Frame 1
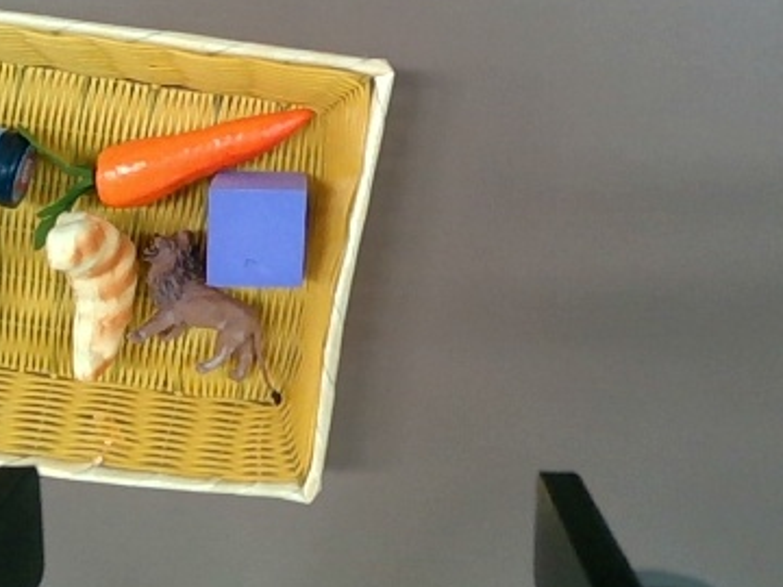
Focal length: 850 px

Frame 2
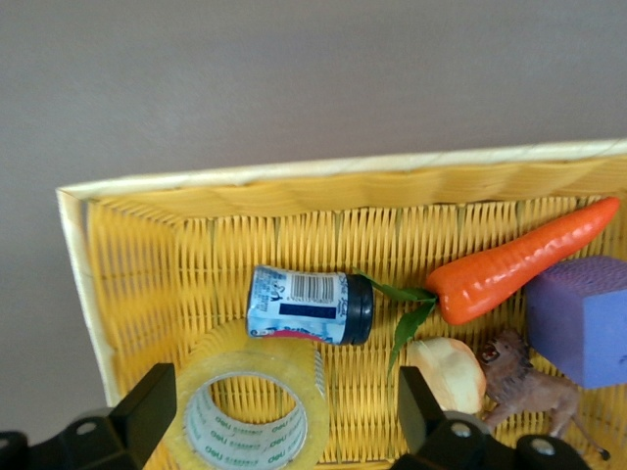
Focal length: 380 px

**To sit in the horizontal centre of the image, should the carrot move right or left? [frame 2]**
Left

